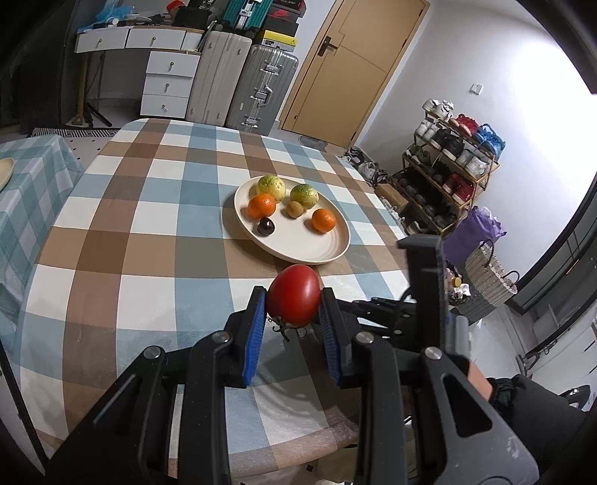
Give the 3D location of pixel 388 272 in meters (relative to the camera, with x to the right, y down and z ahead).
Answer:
(0.198, 0.078, 0.443)

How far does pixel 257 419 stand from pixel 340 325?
0.633 feet

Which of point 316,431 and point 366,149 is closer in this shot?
point 316,431

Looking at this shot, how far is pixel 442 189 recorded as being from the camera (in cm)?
148.9

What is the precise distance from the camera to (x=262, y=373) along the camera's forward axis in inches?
8.78

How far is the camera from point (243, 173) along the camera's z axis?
0.49 metres

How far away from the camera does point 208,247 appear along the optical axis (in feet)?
1.04

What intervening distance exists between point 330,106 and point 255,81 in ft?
4.28

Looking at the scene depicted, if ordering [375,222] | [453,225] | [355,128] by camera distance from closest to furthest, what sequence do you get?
[375,222]
[453,225]
[355,128]

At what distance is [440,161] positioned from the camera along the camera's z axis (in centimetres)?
157.9

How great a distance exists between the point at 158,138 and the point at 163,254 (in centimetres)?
35.9

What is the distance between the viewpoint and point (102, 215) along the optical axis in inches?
10.49

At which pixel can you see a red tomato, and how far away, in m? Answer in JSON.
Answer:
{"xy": [294, 296], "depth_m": 0.112}

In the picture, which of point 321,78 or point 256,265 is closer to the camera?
point 256,265

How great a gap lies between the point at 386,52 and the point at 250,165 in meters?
2.76

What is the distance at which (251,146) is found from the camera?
604 millimetres

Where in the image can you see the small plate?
(5, 171)

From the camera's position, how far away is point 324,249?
1.342 feet

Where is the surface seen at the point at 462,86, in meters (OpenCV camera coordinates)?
(1.743, -1.524, 1.487)
